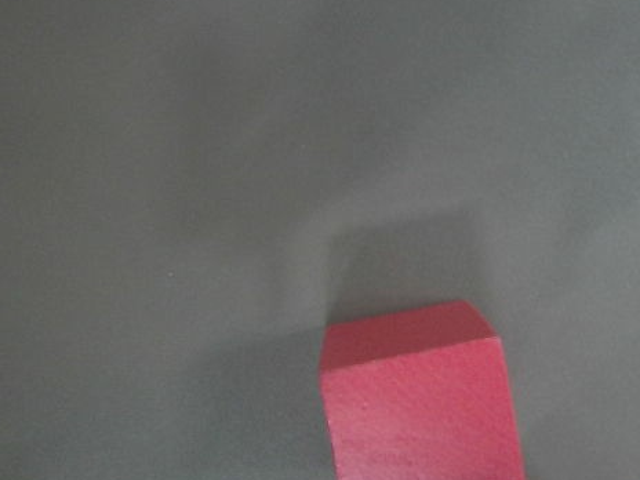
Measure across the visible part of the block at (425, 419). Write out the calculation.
Actual size ≈ 4.8 cm
Edge pixels: (330, 436), (512, 405)
Size in pixels = √((512 − 330)² + (436 − 405)²) = 185 px
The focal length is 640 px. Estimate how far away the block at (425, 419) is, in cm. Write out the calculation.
Distance from the camera = focal length × actual size / size in pixels = 640 × 4.8 / 185 = 16.6 cm
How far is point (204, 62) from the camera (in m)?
0.212
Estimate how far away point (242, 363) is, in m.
0.217
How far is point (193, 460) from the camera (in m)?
0.217
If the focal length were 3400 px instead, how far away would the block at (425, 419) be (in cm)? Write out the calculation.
Distance from the camera = focal length × actual size / size in pixels = 3400 × 4.8 / 185 = 88.2 cm
